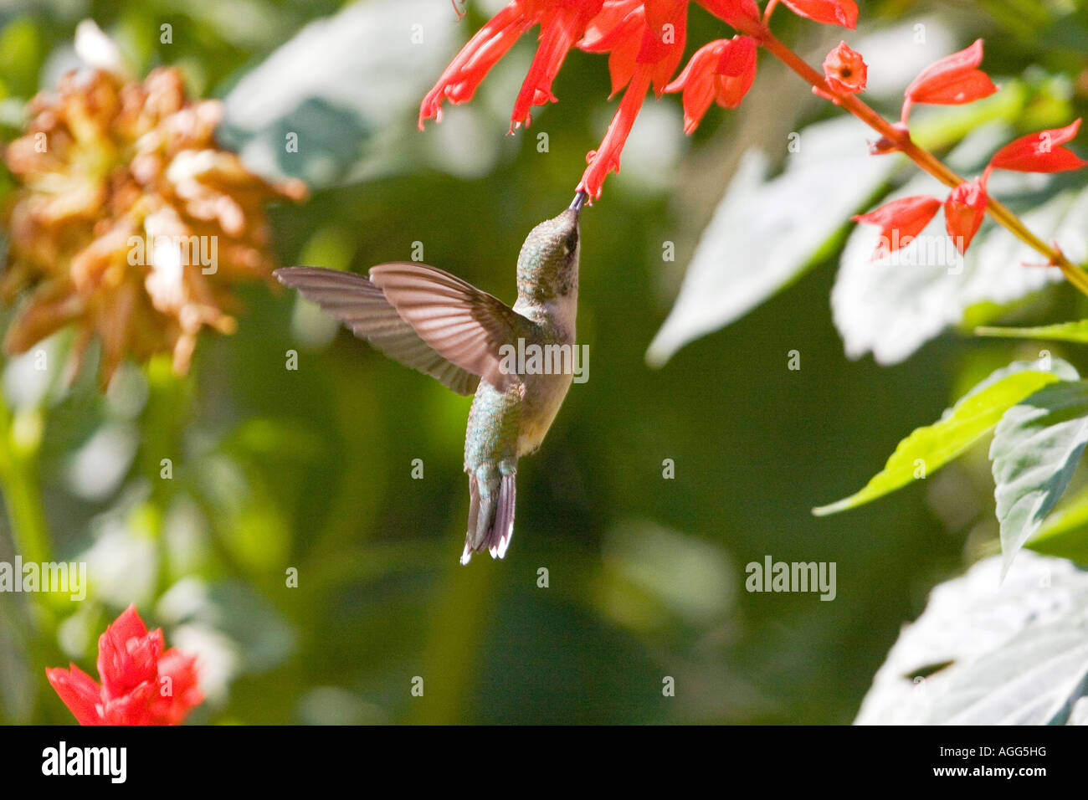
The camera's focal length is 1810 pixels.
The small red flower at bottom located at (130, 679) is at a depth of 0.39 m.
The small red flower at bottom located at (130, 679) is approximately 0.03 m in width.
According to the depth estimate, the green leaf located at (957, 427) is 0.39 m from the camera.
